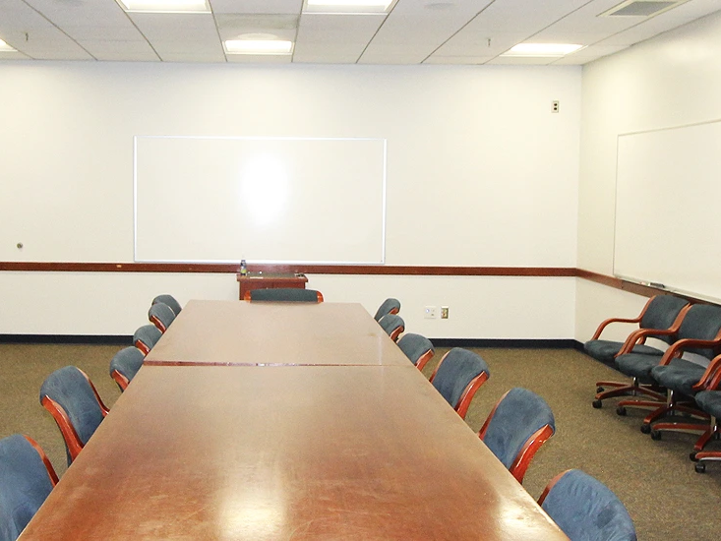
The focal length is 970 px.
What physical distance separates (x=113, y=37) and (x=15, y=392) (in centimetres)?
262

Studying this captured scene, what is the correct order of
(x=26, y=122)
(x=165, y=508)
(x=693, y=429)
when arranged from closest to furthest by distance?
(x=165, y=508)
(x=693, y=429)
(x=26, y=122)

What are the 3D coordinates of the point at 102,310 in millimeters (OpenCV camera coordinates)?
(-2246, 345, 8251)

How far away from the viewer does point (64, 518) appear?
2.04m

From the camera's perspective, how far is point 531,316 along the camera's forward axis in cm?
869

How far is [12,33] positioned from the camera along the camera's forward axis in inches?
264

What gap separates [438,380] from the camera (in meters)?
4.05

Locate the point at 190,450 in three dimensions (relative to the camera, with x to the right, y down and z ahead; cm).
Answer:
(-47, 49, 261)

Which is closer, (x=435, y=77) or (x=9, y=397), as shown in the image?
(x=9, y=397)

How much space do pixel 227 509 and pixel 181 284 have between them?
627 centimetres

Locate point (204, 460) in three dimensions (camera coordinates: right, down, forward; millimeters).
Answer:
(-413, 497, 2512)

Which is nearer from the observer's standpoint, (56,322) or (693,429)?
(693,429)

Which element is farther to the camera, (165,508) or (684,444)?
(684,444)

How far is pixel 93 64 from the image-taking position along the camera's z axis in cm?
804

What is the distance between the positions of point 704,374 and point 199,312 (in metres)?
2.73

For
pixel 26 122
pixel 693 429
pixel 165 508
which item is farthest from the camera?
pixel 26 122

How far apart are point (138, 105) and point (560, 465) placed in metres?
4.91

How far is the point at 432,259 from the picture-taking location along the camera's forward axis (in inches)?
336

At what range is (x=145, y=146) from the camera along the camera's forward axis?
26.7 ft

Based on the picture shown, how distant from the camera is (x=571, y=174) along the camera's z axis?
8576 millimetres

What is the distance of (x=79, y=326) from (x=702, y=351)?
198 inches

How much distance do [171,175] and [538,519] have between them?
650cm

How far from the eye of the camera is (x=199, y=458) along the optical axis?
253cm
